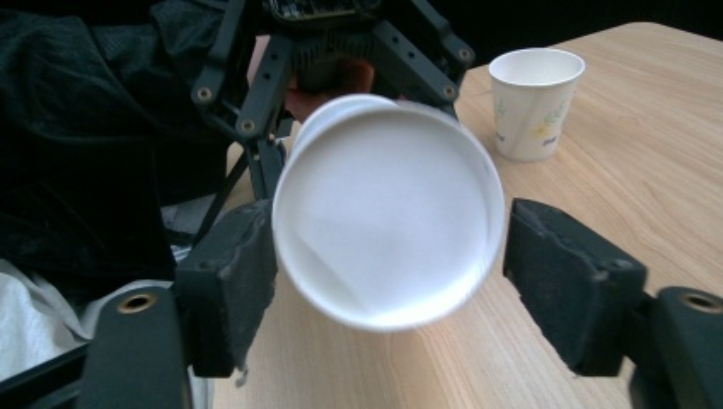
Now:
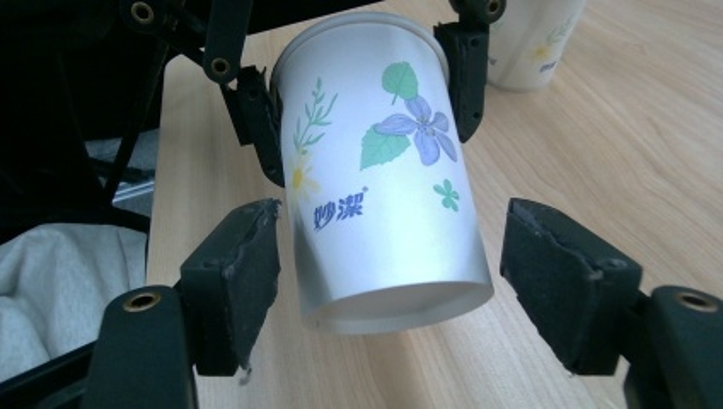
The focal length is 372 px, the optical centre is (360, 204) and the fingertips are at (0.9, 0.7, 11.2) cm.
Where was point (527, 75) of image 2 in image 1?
[532, 149]
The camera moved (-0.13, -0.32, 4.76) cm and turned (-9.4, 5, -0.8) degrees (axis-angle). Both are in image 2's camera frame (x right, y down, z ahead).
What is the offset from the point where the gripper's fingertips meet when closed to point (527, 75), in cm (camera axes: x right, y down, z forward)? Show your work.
In image 1: (532, 149)
Lens distortion: small
Corrected for the turn = (532, 149) rotated by (9.4, -5, 0.8) degrees = (501, 90)
Shift in x = 501 - 527 = -26 px
Pixels from centre = 501 - 360 = 141 px
Depth = (focal length * move right - pixels from centre * move ahead) / shift = (372 * (-0.13) - 141 * 4.76) / (-26) = (-48.36 - 671.16) / (-26) = -719.52 / (-26) = 27.7 cm
Right of the camera = (x - centre x) * depth / focal length = (527 - 360) * 27.7 / 372 = 12.4 cm
Down from the camera = (y - centre y) * depth / focal length = (75 - 204) * 27.7 / 372 = -9.6 cm
From the fingertips = (right, down, depth) - fingertips = (12.4, -9.6, 27.7) - (0.9, 0.7, 11.2) = (11.5, -10.3, 16.5) cm
Would the fingertips close on that exact spot? no
